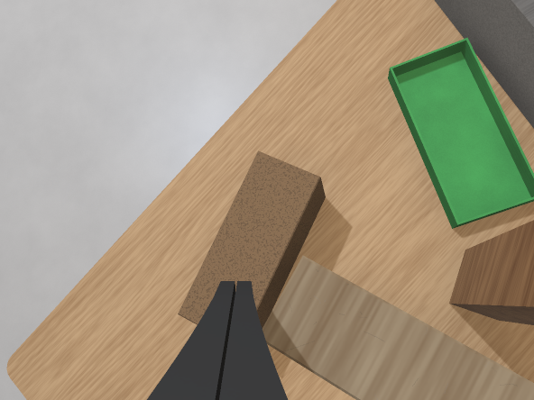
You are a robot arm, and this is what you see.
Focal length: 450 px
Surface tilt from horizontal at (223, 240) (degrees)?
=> 0 deg
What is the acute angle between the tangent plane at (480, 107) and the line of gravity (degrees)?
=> 90 deg
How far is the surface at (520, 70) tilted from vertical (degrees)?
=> 0 deg
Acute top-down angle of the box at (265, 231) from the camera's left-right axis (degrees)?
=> 64 deg
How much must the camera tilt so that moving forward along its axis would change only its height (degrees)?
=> 16 deg
